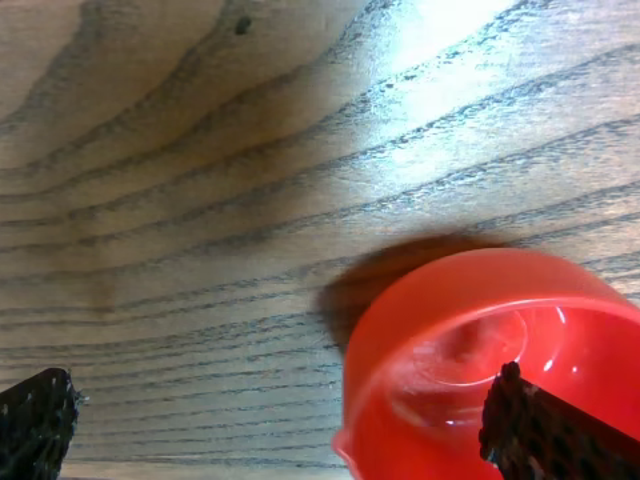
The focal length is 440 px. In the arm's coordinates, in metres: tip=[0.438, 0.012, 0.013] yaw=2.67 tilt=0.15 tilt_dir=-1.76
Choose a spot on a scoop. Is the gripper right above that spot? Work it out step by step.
Scoop: at (494, 307)
Where the gripper would land: (286, 347)
Offset right in the image ~ 0.036 m
Offset up in the image ~ 0.028 m
Image right, in the arm's axes = (cos(yaw), sin(yaw)) = (cos(2.67), sin(2.67)) = (-0.891, 0.454)
Image up, in the arm's axes = (-sin(yaw), cos(yaw)) = (-0.454, -0.891)
Move = offset right * image right + offset up * image up = 0.036 * (-0.891, 0.454) + 0.028 * (-0.454, -0.891) = (-0.045, -0.009) m
Target = tip + move = (0.438, 0.012) + (-0.045, -0.009) = (0.393, 0.003) m
Distance to move = sqrt((-0.045)**2 + (-0.009)**2) = 0.046 m
Lined up (within 0.02 m)? 0.046 >= 0.02, so no
